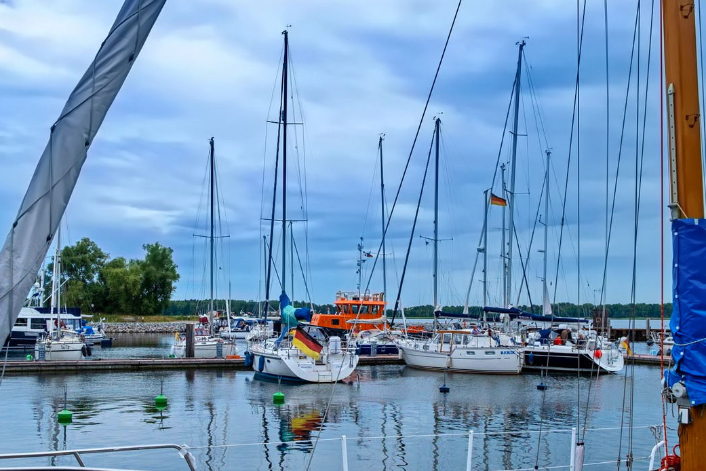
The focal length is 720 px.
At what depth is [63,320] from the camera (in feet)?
235

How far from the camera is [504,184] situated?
58.7m

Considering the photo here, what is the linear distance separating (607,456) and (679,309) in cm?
1604

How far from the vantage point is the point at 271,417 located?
104ft

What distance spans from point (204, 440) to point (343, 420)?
7.53 meters

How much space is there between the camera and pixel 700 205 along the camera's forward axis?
8.98 meters

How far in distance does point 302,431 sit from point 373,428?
3018 millimetres

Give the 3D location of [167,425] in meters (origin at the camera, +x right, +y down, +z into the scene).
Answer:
(-7.47, 7.64, 28.50)

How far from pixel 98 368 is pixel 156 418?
20.5 metres

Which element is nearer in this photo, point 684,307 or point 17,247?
point 17,247

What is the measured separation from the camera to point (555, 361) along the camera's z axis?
166 ft

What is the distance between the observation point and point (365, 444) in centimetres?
2519

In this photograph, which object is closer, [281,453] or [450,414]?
[281,453]

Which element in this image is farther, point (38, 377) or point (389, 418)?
point (38, 377)

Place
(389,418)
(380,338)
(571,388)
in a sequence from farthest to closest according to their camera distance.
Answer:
1. (380,338)
2. (571,388)
3. (389,418)

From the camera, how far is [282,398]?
34.9 m

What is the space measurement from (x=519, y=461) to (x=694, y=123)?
52.0 feet

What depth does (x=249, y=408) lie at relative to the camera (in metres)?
33.8

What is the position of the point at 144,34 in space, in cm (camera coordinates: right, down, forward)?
(-195, -187, 684)

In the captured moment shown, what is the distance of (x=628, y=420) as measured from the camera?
34.0m

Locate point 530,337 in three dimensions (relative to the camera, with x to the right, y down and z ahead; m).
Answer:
(14.62, 8.50, 59.53)

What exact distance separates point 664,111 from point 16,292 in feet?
25.4

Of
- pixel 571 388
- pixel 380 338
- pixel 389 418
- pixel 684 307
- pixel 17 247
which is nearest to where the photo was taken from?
pixel 17 247
